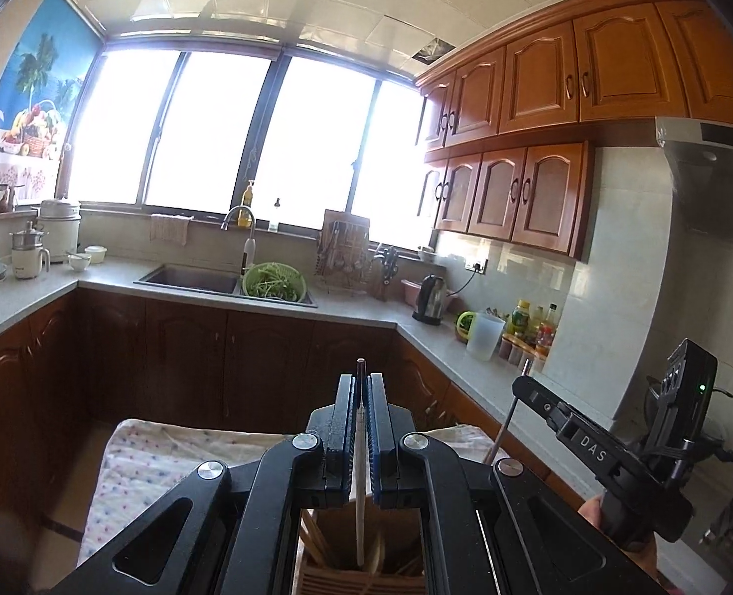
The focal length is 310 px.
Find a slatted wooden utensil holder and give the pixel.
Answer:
(358, 583)

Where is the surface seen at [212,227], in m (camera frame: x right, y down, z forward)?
(-0.843, -0.387, 1.508)

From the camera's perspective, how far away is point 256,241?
161.3cm

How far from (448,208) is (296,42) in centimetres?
149.4

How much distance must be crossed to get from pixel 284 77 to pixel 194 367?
1.788 m

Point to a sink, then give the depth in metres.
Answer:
(193, 279), 1.380 metres

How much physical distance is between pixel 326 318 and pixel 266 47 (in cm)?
177.7

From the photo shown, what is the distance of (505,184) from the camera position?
1.191 m

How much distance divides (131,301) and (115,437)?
32.34 inches

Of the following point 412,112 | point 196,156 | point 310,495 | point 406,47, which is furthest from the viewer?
point 412,112

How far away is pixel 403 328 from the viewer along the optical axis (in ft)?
4.316

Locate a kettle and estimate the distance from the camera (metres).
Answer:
(430,299), 1.472 metres

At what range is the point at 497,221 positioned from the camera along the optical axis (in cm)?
123.4

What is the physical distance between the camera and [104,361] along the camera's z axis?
0.969 m

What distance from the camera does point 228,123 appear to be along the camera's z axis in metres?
1.559

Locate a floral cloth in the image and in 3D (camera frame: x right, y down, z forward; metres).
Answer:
[163,471], at (-0.324, 0.279, 0.355)

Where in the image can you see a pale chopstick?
(360, 501)

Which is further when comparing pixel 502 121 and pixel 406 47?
pixel 406 47

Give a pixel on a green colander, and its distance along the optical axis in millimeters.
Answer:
[270,280], 1449 millimeters

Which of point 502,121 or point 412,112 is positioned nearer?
point 502,121

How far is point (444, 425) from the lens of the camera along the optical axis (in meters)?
0.941

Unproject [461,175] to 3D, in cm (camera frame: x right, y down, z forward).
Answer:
(51.0, -65.1, 149.7)

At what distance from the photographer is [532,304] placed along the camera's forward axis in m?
1.295
